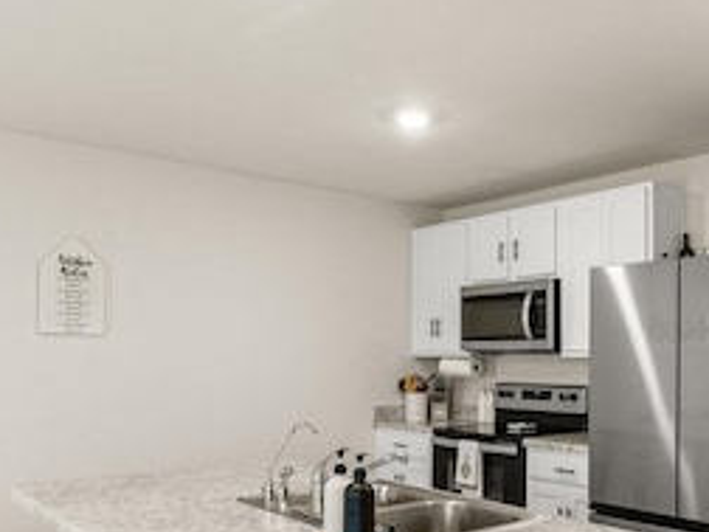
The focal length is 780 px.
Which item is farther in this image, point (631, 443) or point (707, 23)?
point (631, 443)

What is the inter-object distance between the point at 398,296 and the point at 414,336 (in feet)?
0.94

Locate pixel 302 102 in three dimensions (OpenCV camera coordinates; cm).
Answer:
(-19, -66, 342)

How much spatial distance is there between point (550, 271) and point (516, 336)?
408 millimetres

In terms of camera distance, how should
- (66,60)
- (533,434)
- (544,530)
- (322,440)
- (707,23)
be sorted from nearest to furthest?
1. (544,530)
2. (707,23)
3. (66,60)
4. (533,434)
5. (322,440)

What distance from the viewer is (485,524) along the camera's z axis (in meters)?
2.13

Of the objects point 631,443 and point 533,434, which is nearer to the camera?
point 631,443

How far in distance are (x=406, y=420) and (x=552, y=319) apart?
137 cm

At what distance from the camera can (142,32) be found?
2.79m

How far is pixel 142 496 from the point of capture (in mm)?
2485

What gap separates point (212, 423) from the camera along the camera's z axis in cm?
444

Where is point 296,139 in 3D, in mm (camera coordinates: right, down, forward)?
(-249, -590, 3959)

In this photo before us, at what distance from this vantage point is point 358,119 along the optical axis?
361 cm

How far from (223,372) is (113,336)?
0.63m

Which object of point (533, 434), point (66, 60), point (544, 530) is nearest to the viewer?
point (544, 530)

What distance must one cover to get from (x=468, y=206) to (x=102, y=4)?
3222 millimetres

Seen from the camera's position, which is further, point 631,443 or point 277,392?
point 277,392

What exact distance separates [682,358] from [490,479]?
1.50 m

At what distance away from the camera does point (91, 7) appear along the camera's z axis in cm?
262

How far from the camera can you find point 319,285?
4.91m

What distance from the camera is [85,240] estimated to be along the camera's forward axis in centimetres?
418

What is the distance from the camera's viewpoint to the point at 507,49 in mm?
2754

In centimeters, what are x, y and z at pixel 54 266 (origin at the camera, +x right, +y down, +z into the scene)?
(-143, 3, 409)
